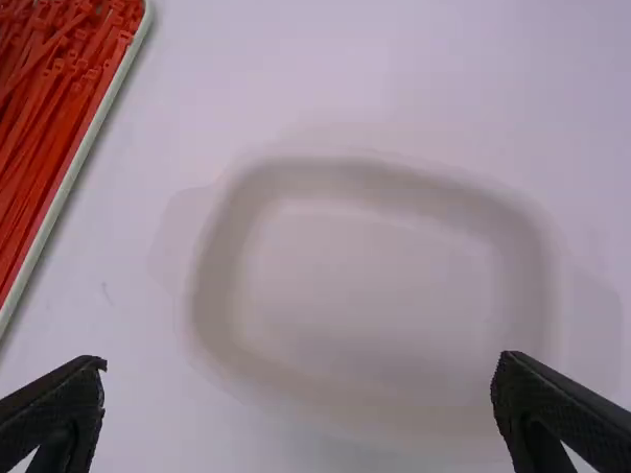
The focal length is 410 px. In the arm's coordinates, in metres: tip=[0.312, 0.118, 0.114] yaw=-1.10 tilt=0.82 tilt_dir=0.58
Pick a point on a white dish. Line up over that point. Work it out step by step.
White dish: at (367, 280)
Going straight down, the gripper lands at: (334, 378)
Error right in the image: about 0.023 m
Error up in the image: about 0.056 m
Image right, in the arm's axes = (cos(yaw), sin(yaw)) = (cos(-1.10), sin(-1.10)) = (0.454, -0.891)
Image up, in the arm's axes = (-sin(yaw), cos(yaw)) = (0.891, 0.454)
Move = error right * image right + error up * image up = 0.023 * (0.454, -0.891) + 0.056 * (0.891, 0.454) = (0.060, 0.005) m
New position = tip + move = (0.312, 0.118) + (0.060, 0.005) = (0.372, 0.123) m
Length of the move = sqrt(0.060^2 + 0.005^2) = 0.060 m
Lined up before moving (within 0.02 m)? 0.060 >= 0.02, so no
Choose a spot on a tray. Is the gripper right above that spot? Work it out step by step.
Tray: at (65, 188)
Going straight down, the gripper lands at: (334, 378)
Error right in the image: about -0.184 m
Error up in the image: about 0.127 m
Image right, in the arm's axes = (cos(yaw), sin(yaw)) = (cos(-1.10), sin(-1.10)) = (0.454, -0.891)
Image up, in the arm's axes = (-sin(yaw), cos(yaw)) = (0.891, 0.454)
Move = error right * image right + error up * image up = -0.184 * (0.454, -0.891) + 0.127 * (0.891, 0.454) = (0.030, 0.222) m
New position = tip + move = (0.312, 0.118) + (0.030, 0.222) = (0.342, 0.340) m
Length of the move = sqrt(0.030^2 + 0.222^2) = 0.224 m
Lined up (within 0.02 m)? 0.224 >= 0.02, so no
